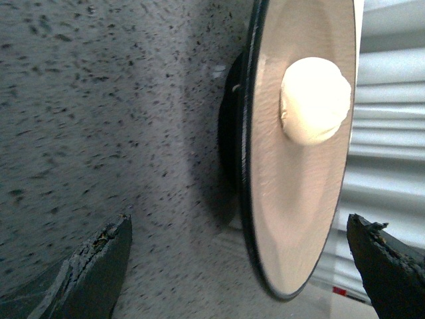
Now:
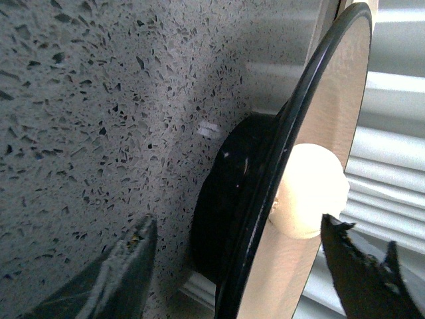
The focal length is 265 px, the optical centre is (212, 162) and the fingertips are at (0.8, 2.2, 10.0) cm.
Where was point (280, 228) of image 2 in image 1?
[296, 138]
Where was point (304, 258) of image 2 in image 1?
[335, 162]
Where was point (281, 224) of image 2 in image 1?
[294, 133]
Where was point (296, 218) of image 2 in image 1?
[305, 122]
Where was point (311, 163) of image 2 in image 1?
[308, 73]
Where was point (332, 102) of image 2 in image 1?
[321, 17]
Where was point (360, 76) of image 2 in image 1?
out of view
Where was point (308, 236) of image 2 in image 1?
[324, 137]
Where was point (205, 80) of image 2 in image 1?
[198, 17]
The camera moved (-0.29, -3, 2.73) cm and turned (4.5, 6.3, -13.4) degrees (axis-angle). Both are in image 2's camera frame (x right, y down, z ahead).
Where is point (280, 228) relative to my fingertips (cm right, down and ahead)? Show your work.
Same point in image 1: (296, 138)
Lens distortion: small
Without the rotation = (296, 138) rotated by (-4.5, -6.3, 13.4) degrees = (266, 175)
Shift in y = 175 - 228 = -53 px
Pixels from centre = 175 - 162 = 13 px
Depth = (focal length × move down - pixels from centre × move ahead) / shift = (265 × (-3) - 13 × 2.73) / (-53) = (-795 - 35.49) / (-53) = -830.49 / (-53) = 15.7 cm
Right of the camera = (x - centre x) × depth / focal length = (280 - 212) × 15.7 / 265 = 4.0 cm
Down from the camera = (y - centre y) × depth / focal length = (228 - 162) × 15.7 / 265 = 3.9 cm
Offset = (right, down, depth) - fingertips = (4.0, 3.9, 15.7) - (0.8, 2.2, 10.0) = (3.2, 1.7, 5.7) cm
Between the fingers? no
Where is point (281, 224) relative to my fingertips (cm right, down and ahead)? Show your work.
Same point in image 1: (294, 133)
Lens distortion: small
Without the rotation = (294, 133) rotated by (-4.5, -6.3, 13.4) degrees = (265, 170)
Shift in y = 170 - 224 = -54 px
Pixels from centre = 170 - 162 = 8 px
Depth = (focal length × move down - pixels from centre × move ahead) / shift = (265 × (-3) - 8 × 2.73) / (-54) = (-795 - 21.84) / (-54) = -816.84 / (-54) = 15.1 cm
Right of the camera = (x - centre x) × depth / focal length = (281 - 212) × 15.1 / 265 = 3.9 cm
Down from the camera = (y - centre y) × depth / focal length = (224 - 162) × 15.1 / 265 = 3.5 cm
Offset = (right, down, depth) - fingertips = (3.9, 3.5, 15.1) - (0.8, 2.2, 10.0) = (3.1, 1.3, 5.1) cm
Between the fingers? no
